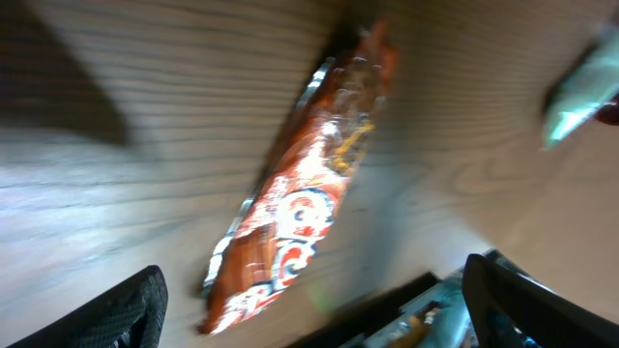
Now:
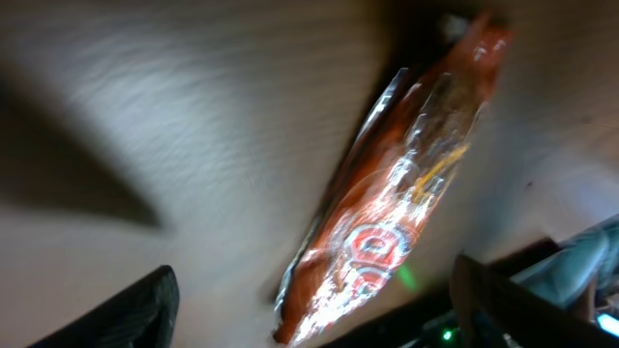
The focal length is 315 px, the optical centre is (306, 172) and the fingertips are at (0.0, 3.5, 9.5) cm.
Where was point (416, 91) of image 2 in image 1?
[338, 71]
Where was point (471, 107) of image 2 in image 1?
[373, 92]
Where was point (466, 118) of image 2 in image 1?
[371, 99]
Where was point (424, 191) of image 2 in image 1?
[343, 162]
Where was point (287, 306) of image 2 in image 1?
[215, 293]
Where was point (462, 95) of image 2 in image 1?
[369, 78]
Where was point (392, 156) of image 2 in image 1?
[321, 121]
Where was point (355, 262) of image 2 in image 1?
[284, 235]
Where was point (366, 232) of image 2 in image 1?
[295, 200]
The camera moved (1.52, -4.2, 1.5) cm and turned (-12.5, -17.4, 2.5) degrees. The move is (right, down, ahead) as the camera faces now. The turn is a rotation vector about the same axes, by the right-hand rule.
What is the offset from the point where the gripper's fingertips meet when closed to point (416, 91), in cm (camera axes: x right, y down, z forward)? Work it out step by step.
Same point in image 1: (338, 71)
Lens distortion: small
With the camera's turn undone = (338, 71) rotated by (12.5, 17.4, -2.5) degrees = (444, -29)
Parallax in y = -29 - 91 = -120 px
Pixels from centre = -29 - 172 = -201 px
Depth = (focal length * move down - pixels from centre * move ahead) / parallax = (315 * (-4.2) - (-201) * 1.5) / (-120) = (-1323 - (-301.5)) / (-120) = -1021.5 / (-120) = 8.5 cm
Right of the camera = (x - centre x) * depth / focal length = (416 - 306) * 8.5 / 315 = 3.0 cm
Down from the camera = (y - centre y) * depth / focal length = (91 - 172) * 8.5 / 315 = -2.2 cm
Offset = (right, down, depth) - fingertips = (3.0, -2.2, 8.5) - (0.0, 3.5, 9.5) = (3.0, -5.7, -1.0) cm
Would closing now pinch that exact spot? no
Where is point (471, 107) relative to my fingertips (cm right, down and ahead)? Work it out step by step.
Same point in image 1: (373, 92)
Lens distortion: small
With the camera's turn undone = (373, 92) rotated by (12.5, 17.4, -2.5) degrees = (490, -10)
Parallax in y = -10 - 107 = -117 px
Pixels from centre = -10 - 172 = -182 px
Depth = (focal length * move down - pixels from centre * move ahead) / parallax = (315 * (-4.2) - (-182) * 1.5) / (-117) = (-1323 - (-273)) / (-117) = -1050 / (-117) = 9.0 cm
Right of the camera = (x - centre x) * depth / focal length = (471 - 306) * 9.0 / 315 = 4.7 cm
Down from the camera = (y - centre y) * depth / focal length = (107 - 172) * 9.0 / 315 = -1.9 cm
Offset = (right, down, depth) - fingertips = (4.7, -1.9, 9.0) - (0.0, 3.5, 9.5) = (4.7, -5.4, -0.5) cm
Would closing now pinch that exact spot? no
